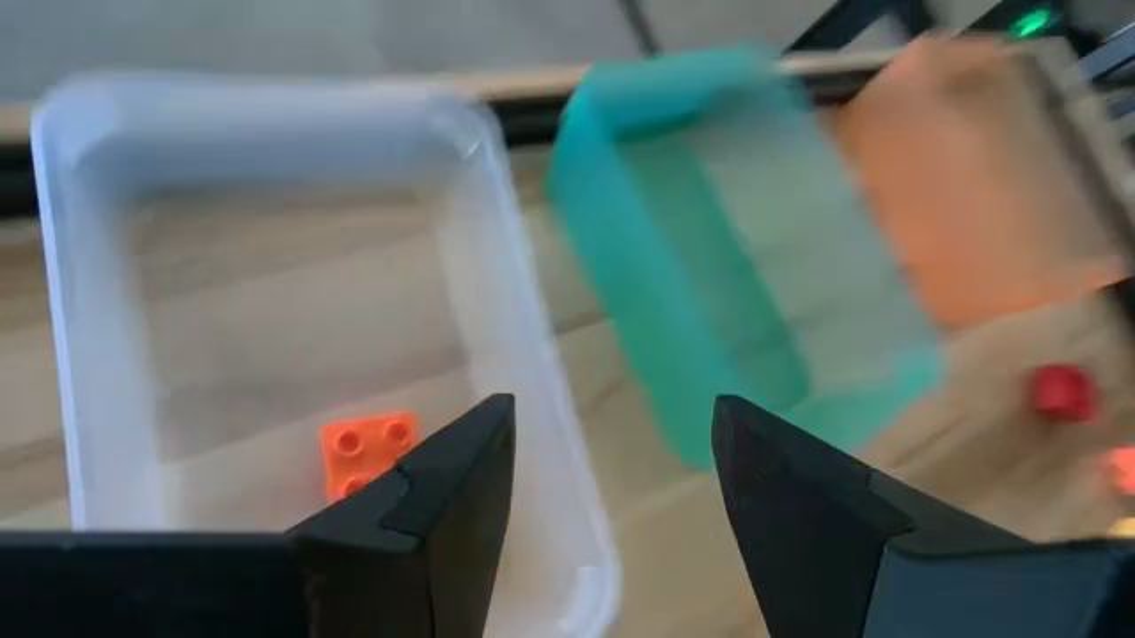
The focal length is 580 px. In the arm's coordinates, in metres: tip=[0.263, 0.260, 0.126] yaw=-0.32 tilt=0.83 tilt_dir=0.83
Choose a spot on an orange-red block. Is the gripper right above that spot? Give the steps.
Orange-red block: at (364, 443)
Where the gripper would land: (457, 495)
Gap right in the picture ≈ -0.039 m
Gap up in the picture ≈ 0.012 m
Picture right, in the arm's axes = (cos(yaw), sin(yaw)) = (cos(-0.32), sin(-0.32)) = (0.949, -0.315)
Picture up, in the arm's axes = (-sin(yaw), cos(yaw)) = (0.315, 0.949)
Move = gap right * picture right + gap up * picture up = -0.039 * (0.949, -0.315) + 0.012 * (0.315, 0.949) = (-0.033, 0.024) m
Target = tip + move = (0.263, 0.260) + (-0.033, 0.024) = (0.230, 0.284) m
Distance to move = sqrt((-0.033)^2 + 0.024^2) = 0.041 m
Lined up (within 0.02 m)? 0.041 >= 0.02, so no
